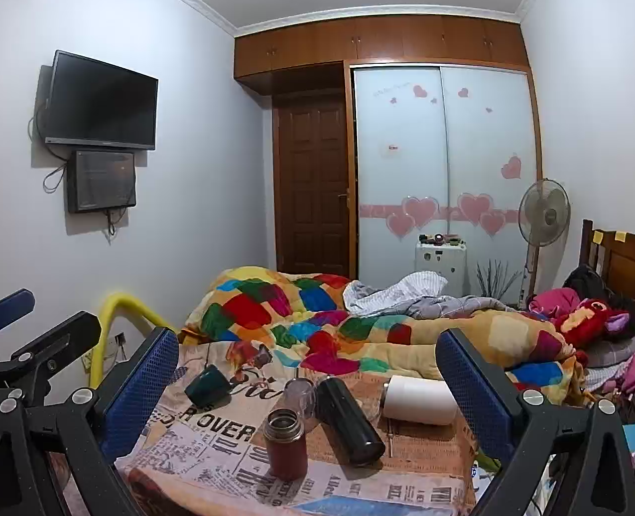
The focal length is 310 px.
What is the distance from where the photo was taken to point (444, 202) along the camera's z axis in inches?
85.49

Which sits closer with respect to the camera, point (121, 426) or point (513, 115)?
point (121, 426)

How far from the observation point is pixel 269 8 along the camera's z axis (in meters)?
1.893

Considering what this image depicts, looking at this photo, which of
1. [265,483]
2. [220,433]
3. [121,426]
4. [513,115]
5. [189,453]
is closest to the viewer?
[121,426]

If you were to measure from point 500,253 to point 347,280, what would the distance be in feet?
4.733

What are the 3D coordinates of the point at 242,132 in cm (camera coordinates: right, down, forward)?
(-69.0, -116.8, 264.3)

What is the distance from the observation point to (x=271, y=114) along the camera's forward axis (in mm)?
3002

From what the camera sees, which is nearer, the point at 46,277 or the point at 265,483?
the point at 265,483

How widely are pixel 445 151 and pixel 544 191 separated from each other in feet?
2.749

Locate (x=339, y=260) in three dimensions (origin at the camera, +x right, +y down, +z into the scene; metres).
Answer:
(0.222, 0.023, 3.130)

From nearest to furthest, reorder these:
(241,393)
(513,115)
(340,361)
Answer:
(241,393), (340,361), (513,115)

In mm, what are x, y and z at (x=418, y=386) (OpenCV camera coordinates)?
(178, 227, 490)

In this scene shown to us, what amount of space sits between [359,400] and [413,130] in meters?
2.084

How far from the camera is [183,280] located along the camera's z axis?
1.945m

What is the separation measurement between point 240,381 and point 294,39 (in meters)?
2.606

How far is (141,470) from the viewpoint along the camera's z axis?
36.5 cm

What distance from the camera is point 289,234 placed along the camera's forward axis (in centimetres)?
323.1

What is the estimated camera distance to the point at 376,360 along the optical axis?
0.876 metres

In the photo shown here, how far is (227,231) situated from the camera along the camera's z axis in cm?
250.1

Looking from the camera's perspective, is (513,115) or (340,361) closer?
(340,361)

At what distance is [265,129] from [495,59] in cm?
237.8

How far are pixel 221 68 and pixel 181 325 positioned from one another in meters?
2.080

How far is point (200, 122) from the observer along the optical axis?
2.011 metres
